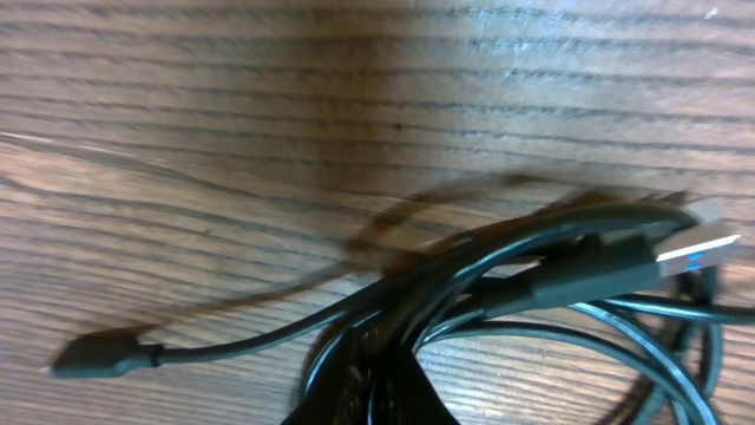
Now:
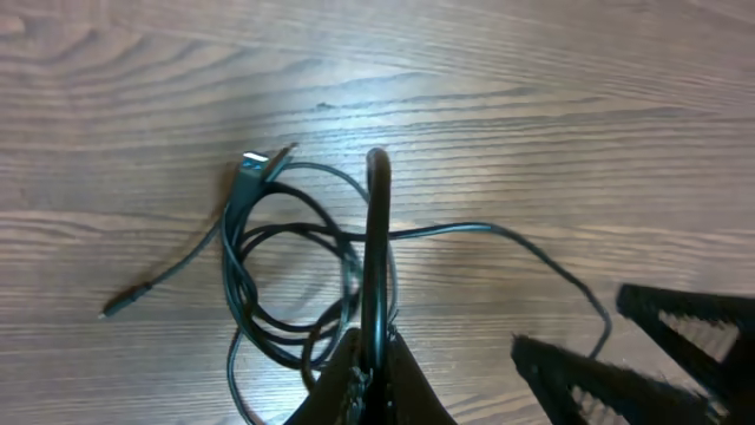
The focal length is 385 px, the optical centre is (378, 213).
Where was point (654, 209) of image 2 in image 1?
out of view
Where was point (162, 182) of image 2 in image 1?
[168, 77]
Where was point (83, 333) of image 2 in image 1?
[37, 380]
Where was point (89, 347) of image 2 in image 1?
[52, 403]
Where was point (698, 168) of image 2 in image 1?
out of view
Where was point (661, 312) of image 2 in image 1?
out of view
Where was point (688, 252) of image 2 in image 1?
out of view
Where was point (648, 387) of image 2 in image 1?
moved
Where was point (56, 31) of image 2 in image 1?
out of view
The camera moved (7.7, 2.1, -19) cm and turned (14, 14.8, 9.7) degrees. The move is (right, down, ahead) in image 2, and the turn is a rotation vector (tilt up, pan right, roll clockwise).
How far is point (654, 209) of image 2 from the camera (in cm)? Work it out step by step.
Same point in image 1: out of view, so can't triangulate
Depth by eye ≈ 38.4 cm
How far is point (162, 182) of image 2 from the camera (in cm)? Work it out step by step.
Same point in image 1: (168, 77)
Lens distortion: small
Corrected for the turn = (168, 77) rotated by (-14, -14.8, -9.7) degrees = (13, 211)
Parallax in x = 13 - 162 = -149 px
Pixels from centre = 13 - 378 = -365 px
Depth = (focal length × move right - pixels from centre × move ahead) / parallax = (385 × 7.7 - (-365) × (-19)) / (-149) = (2964.5 - 6935) / (-149) = -3970.5 / (-149) = 26.6 cm
